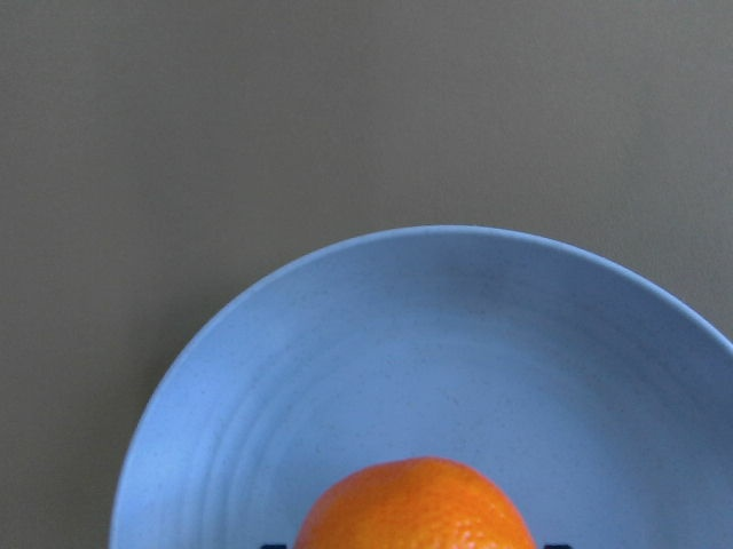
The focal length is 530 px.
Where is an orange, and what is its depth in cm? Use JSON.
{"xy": [414, 503], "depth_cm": 13.5}
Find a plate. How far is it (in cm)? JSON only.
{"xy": [457, 343], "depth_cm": 18.8}
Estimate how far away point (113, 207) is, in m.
0.22
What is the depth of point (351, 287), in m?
0.18
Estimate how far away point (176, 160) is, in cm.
21.4
